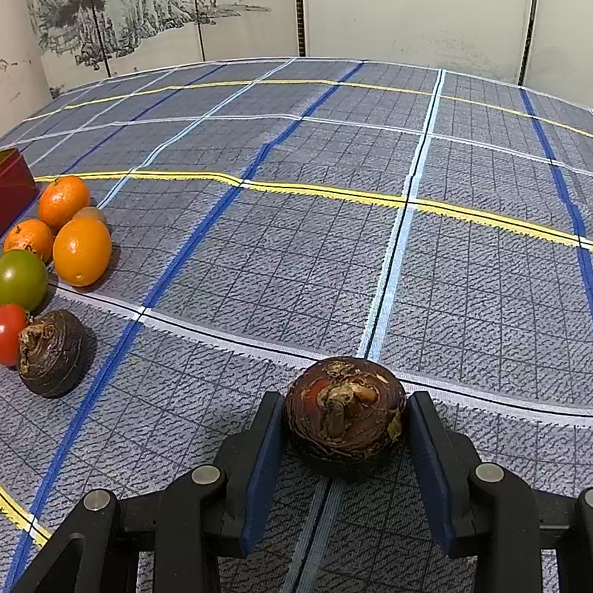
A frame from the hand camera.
[request] The arm nudges the dark wrinkled fruit near 346,406 directly toward the green fruit near 24,285. In which image direction does the dark wrinkled fruit near 346,406 move, left or right?
[reply] Left
[request] If a robot asked for the leftmost of the dark wrinkled fruit near 346,406 and the green fruit near 24,285 picked the dark wrinkled fruit near 346,406, did it make a mistake?
[reply] Yes
[request] Going from the top of the image toward the bottom, which do you get to later: the dark wrinkled fruit near 346,406 or the green fruit near 24,285?
[reply] The dark wrinkled fruit
